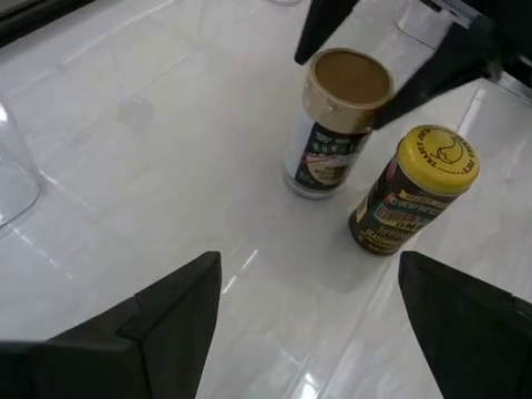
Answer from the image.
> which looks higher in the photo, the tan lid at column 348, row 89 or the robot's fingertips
the tan lid at column 348, row 89
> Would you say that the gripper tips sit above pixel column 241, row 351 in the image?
yes
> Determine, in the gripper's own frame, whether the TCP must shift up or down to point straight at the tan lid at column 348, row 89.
up
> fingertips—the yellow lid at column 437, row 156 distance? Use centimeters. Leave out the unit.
14.2
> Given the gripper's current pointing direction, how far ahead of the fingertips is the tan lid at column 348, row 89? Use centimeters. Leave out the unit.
15.0
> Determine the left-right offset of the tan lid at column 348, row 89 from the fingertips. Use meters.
0.035 right
